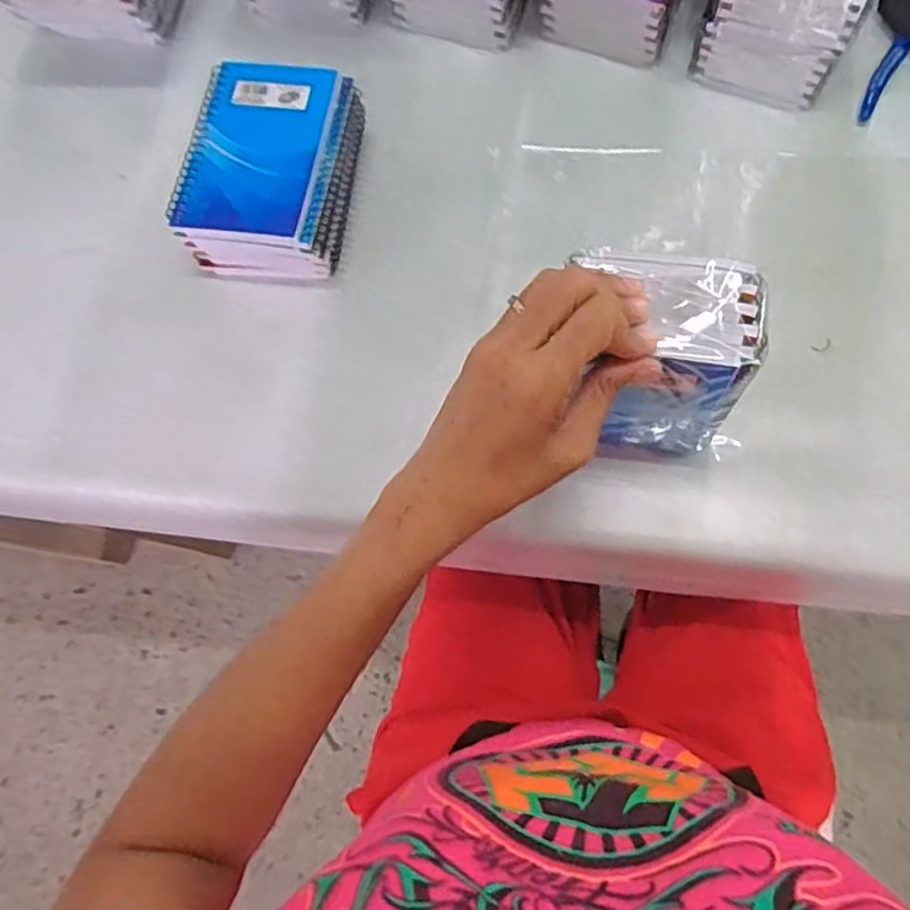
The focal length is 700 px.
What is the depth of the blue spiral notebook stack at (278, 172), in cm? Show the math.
Edges: (270, 63), (272, 281)
Physical size ≈ 14.8 cm
Apparent size = √((272 − 270)² + (281 − 63)²) = 218 px
Depth = focal length × physical size / apparent size = 700 × 14.8 / 218 = 47.5 cm
